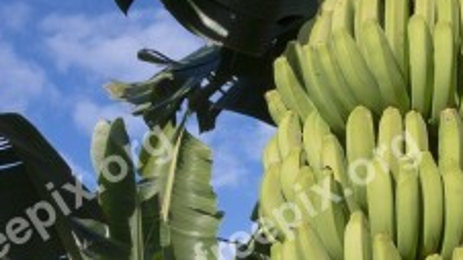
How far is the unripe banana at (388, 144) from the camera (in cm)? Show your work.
Edges: (393, 108), (387, 169)
Physical size ≈ 7.8 cm
Apparent size = √((393 − 387)² + (169 − 108)²) = 61 px
Focal length ≈ 1000 px
Depth = focal length × physical size / apparent size = 1000 × 7.8 / 61 = 127.9 cm
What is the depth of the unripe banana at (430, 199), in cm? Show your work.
Edges: (428, 153), (427, 255)
Physical size ≈ 12.4 cm
Apparent size = √((428 − 427)² + (255 − 153)²) = 102 px
Depth = focal length × physical size / apparent size = 1000 × 12.4 / 102 = 121.6 cm
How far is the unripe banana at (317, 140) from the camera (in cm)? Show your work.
Edges: (320, 115), (309, 165)
Physical size ≈ 7.0 cm
Apparent size = √((320 − 309)² + (165 − 115)²) = 51 px
Depth = focal length × physical size / apparent size = 1000 × 7.0 / 51 = 137.3 cm
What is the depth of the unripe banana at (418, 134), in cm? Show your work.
Edges: (413, 111), (417, 165)
Physical size ≈ 6.9 cm
Apparent size = √((417 − 413)² + (165 − 111)²) = 54 px
Depth = focal length × physical size / apparent size = 1000 × 6.9 / 54 = 127.8 cm
